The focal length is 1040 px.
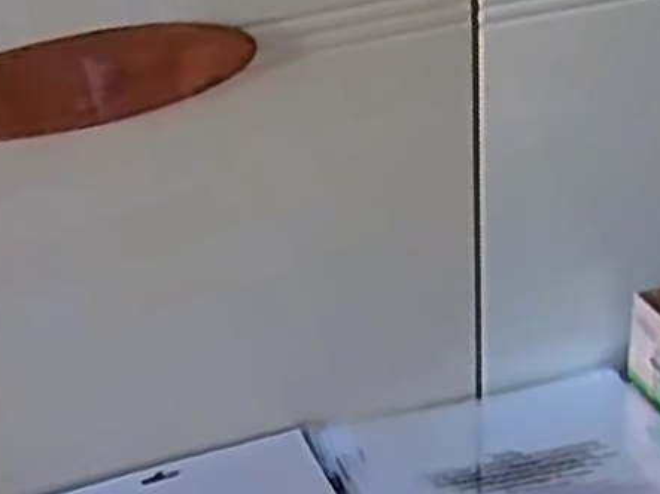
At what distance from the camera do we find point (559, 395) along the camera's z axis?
0.741 m

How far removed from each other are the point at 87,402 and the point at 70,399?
0.012 metres

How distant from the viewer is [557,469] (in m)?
0.646

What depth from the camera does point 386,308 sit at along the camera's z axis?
0.736 meters

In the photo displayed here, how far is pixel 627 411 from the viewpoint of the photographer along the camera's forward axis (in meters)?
0.718

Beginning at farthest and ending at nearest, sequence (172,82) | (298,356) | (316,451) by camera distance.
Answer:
(298,356) → (316,451) → (172,82)

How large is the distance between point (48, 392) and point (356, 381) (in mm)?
216

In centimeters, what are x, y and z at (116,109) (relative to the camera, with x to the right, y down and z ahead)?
(-11.8, -7.6, 57.3)

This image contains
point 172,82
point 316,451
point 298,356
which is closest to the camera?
point 172,82

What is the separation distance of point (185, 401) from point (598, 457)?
280mm

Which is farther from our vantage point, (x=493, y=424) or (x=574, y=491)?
(x=493, y=424)

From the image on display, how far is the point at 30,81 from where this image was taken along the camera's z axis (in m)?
0.553

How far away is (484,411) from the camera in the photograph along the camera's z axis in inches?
29.02

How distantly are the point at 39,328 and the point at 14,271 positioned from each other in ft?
0.138

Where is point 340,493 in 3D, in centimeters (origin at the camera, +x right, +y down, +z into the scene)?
(0.6, 15.2, 63.2)

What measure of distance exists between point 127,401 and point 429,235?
0.240 meters

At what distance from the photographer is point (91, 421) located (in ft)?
2.300

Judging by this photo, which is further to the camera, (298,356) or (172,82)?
(298,356)

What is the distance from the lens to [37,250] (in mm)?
678

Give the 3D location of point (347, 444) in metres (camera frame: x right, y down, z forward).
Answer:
(0.011, 0.131, 0.681)

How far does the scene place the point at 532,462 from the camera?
0.655 m

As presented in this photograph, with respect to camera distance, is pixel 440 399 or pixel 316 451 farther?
pixel 440 399

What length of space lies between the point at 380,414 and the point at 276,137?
209 millimetres
